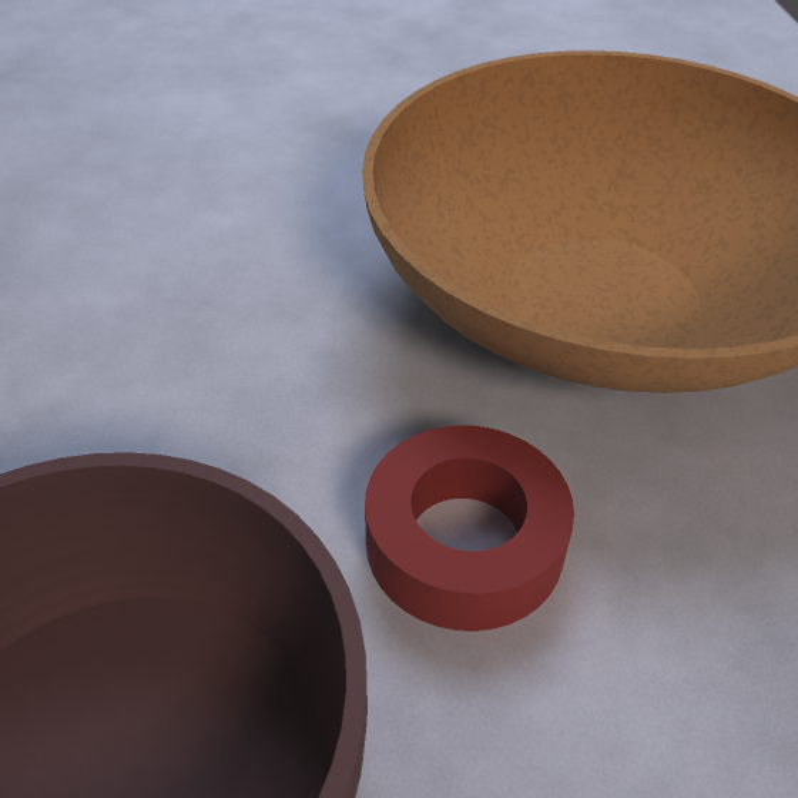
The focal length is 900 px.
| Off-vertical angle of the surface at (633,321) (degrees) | 90 |
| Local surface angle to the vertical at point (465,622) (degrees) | 0 |
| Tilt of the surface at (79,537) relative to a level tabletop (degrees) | 83 |
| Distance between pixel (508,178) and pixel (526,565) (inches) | 7 |
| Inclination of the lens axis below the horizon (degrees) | 46 |
